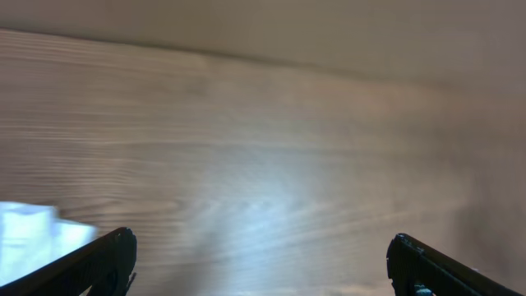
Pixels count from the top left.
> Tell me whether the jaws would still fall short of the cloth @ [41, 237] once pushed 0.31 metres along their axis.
No.
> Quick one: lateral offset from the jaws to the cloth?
Left by 0.229 metres.
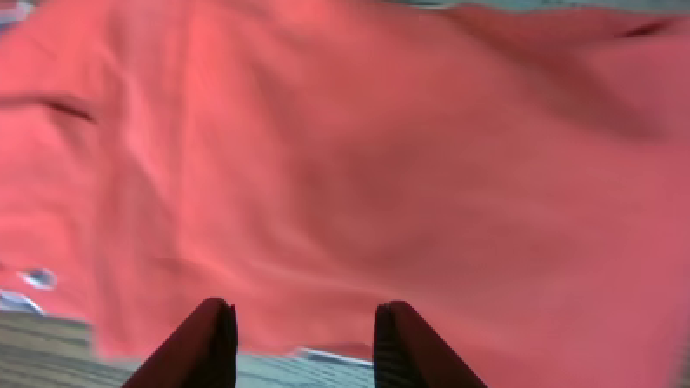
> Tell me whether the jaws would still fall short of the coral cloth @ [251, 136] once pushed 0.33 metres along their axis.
No.
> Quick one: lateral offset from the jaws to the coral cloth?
Left by 0.022 metres.
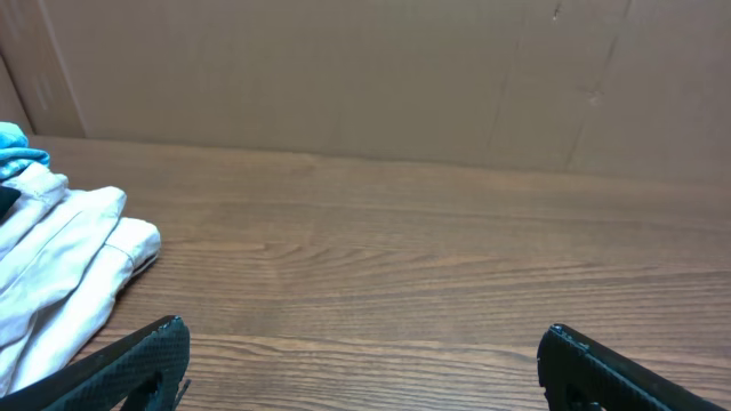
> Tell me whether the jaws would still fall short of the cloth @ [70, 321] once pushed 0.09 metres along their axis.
Yes.
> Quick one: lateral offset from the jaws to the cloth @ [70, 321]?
Left by 0.213 metres.
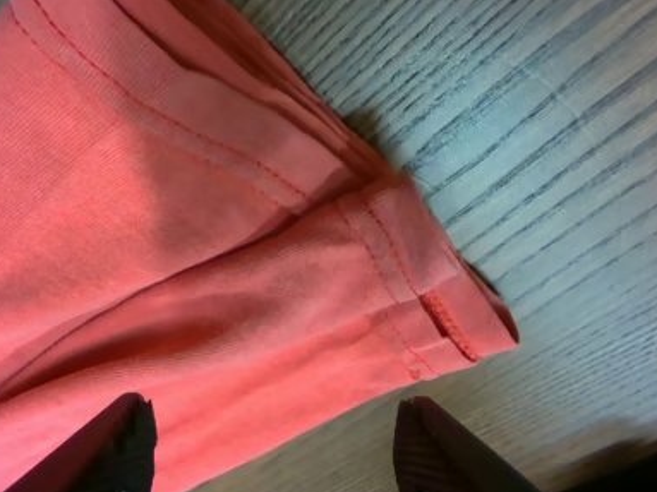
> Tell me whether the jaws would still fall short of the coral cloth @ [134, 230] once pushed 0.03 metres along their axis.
Yes.
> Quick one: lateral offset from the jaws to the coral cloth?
Left by 0.037 metres.
